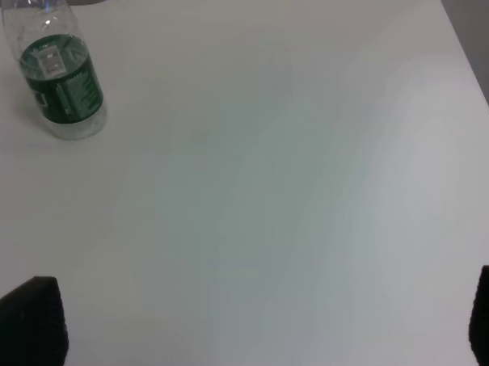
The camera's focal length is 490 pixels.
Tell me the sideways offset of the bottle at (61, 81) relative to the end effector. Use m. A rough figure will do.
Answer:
Close to 0.15 m left.
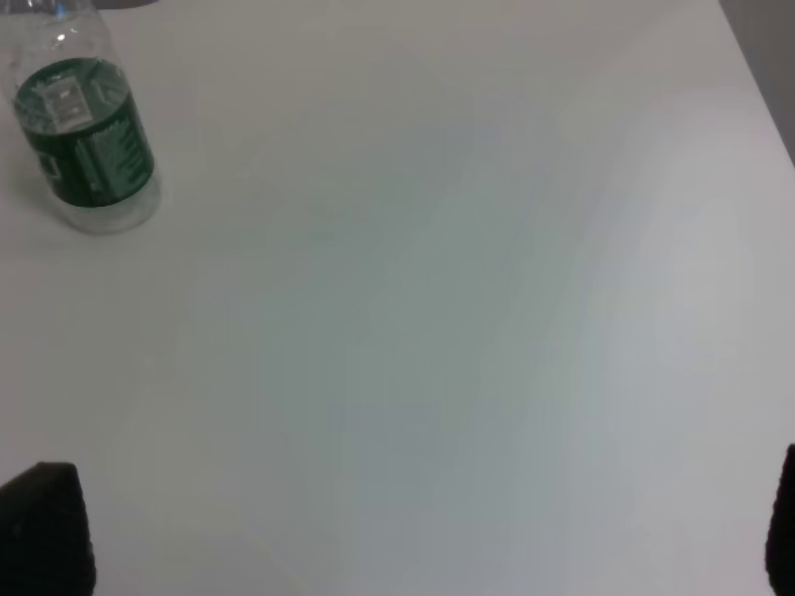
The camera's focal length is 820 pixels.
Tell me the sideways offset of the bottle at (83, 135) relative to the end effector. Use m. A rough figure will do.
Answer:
Close to 0.15 m left.
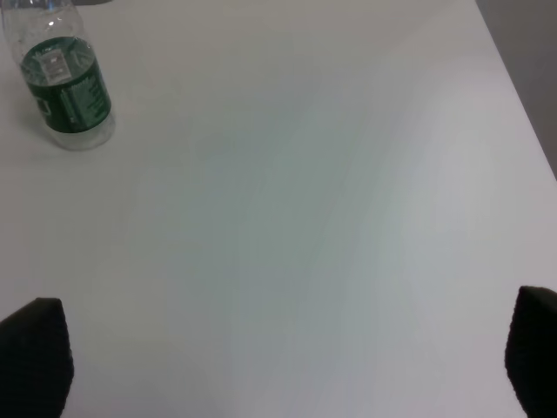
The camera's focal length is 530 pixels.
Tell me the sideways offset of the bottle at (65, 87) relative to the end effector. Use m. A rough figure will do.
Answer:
Close to 0.15 m left.
